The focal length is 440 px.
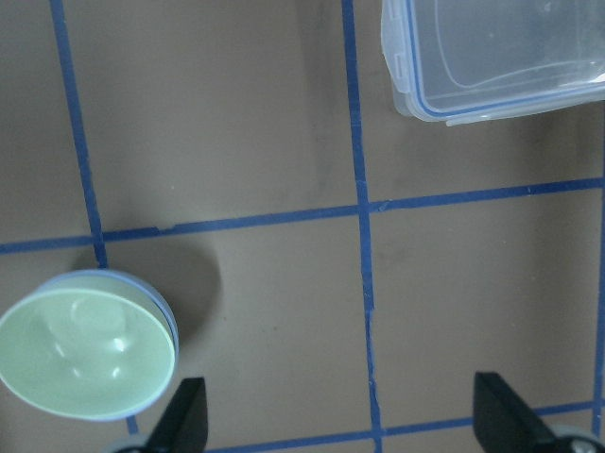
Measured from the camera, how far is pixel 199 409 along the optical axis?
13.8 cm

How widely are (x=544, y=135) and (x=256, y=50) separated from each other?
0.273 meters

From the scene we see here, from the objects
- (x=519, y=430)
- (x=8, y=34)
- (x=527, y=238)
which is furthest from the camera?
(x=527, y=238)

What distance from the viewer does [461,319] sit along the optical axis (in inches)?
17.17

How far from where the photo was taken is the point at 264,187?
401 millimetres

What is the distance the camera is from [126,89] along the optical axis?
37.8 centimetres

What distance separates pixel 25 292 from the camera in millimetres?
411

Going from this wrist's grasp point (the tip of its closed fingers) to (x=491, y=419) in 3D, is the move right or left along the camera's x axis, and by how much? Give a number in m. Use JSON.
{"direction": "right", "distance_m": 0.044}

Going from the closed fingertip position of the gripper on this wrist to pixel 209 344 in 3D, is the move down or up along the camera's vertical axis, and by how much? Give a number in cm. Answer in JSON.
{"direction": "down", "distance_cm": 5.8}

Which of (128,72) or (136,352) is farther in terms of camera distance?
(136,352)

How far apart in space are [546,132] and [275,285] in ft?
0.952

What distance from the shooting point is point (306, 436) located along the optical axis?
453 millimetres

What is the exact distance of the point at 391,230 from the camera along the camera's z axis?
0.415 meters

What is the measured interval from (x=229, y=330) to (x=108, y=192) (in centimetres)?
17.0

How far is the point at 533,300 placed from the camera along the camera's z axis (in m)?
0.436

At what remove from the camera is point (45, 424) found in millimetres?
439

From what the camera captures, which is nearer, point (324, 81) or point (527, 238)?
point (324, 81)

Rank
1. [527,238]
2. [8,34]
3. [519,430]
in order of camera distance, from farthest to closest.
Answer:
[527,238]
[8,34]
[519,430]

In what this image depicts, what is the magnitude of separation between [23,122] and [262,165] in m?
0.209

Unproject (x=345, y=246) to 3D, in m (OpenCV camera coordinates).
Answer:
(0.039, 0.019, 0.416)

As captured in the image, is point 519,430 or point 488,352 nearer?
point 519,430

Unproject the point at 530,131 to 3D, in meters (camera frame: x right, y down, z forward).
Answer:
(0.209, -0.088, 0.405)

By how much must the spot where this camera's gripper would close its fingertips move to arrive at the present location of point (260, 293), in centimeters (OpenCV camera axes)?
(-5.4, 0.6, 26.0)

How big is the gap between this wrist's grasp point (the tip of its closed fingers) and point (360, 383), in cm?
30.5

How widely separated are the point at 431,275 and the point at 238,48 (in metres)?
0.273

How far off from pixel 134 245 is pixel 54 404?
149 mm

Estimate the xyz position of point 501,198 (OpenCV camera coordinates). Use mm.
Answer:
(185, -26, 414)
